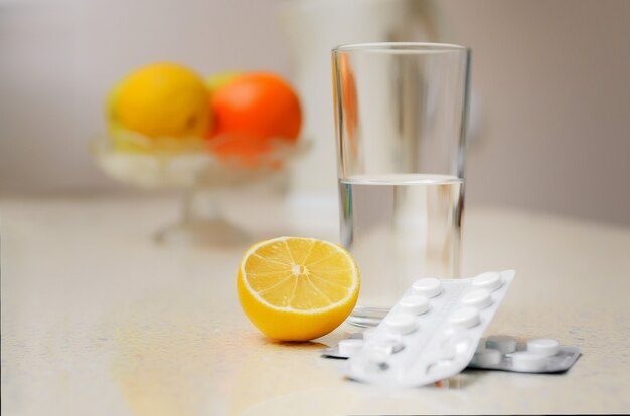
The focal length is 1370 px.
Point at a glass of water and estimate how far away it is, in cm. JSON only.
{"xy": [401, 164], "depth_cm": 72.7}
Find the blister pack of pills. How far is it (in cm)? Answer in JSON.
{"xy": [427, 331], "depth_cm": 61.0}
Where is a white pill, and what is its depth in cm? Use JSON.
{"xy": [528, 361], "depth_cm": 60.1}
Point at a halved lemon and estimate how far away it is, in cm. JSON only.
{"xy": [297, 286], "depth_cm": 67.5}
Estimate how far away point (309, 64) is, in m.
1.41
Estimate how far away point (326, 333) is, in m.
0.68
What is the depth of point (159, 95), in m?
1.04
